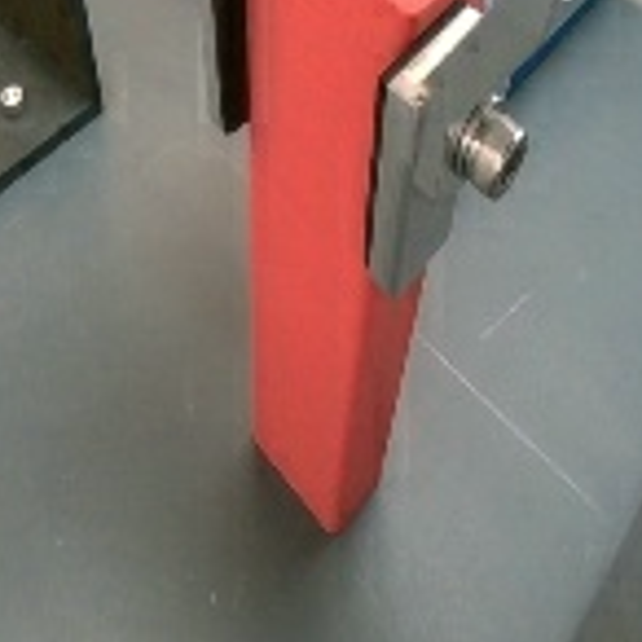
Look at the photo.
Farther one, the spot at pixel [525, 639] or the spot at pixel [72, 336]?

spot at pixel [72, 336]

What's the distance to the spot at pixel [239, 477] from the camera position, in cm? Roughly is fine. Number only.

23

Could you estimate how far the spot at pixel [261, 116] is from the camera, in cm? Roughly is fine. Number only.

15

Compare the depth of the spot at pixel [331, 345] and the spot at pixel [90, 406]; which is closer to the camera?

spot at pixel [331, 345]

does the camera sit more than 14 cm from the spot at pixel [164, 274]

Yes.

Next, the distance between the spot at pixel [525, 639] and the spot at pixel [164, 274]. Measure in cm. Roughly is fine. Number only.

16

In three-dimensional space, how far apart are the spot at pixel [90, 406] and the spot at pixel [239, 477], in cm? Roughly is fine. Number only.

6

